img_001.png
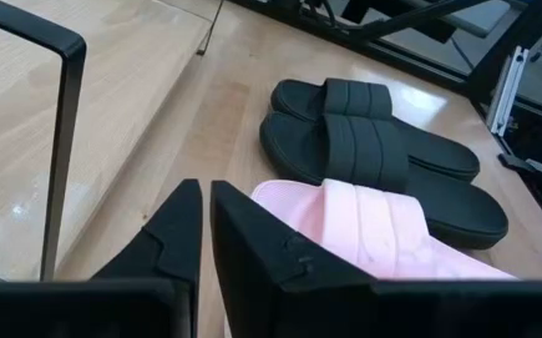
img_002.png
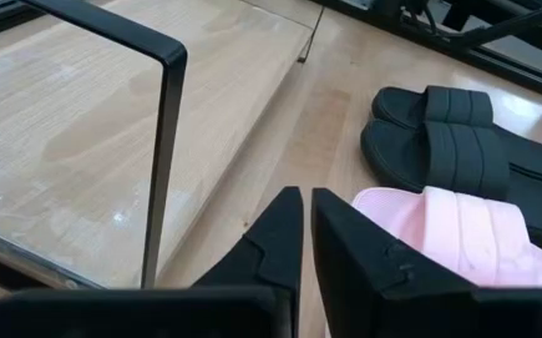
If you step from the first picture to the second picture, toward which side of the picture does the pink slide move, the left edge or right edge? right edge
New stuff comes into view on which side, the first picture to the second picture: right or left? left
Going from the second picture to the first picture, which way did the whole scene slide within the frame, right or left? left
